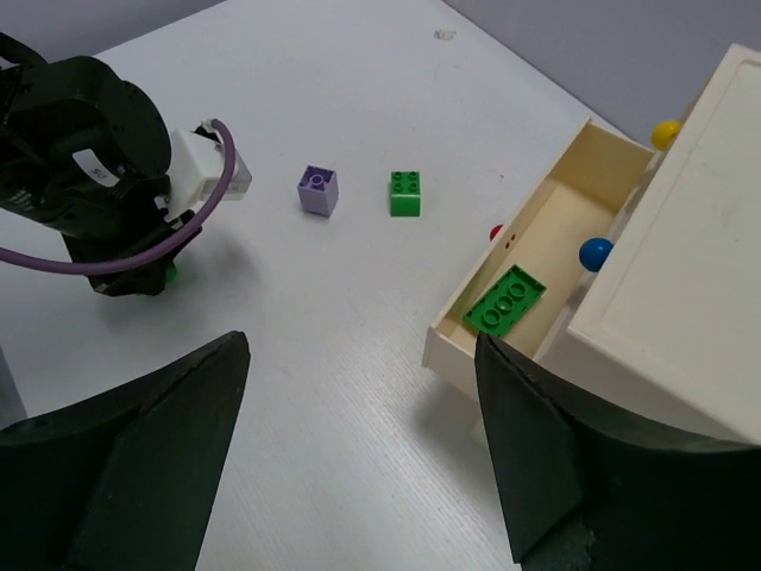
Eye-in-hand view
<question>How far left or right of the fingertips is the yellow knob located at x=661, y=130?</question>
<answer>185 mm right</answer>
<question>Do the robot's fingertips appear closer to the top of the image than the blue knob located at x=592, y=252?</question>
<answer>no</answer>
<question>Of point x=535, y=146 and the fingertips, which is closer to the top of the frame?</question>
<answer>point x=535, y=146</answer>
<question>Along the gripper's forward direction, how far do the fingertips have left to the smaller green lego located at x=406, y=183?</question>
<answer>about 331 mm</answer>
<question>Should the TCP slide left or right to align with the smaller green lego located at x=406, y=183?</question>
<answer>right</answer>
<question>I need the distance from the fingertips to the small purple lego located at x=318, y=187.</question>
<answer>about 363 mm</answer>
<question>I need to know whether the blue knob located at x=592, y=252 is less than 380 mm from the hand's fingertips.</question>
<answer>yes</answer>
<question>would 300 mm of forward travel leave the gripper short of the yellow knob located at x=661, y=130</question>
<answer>no</answer>
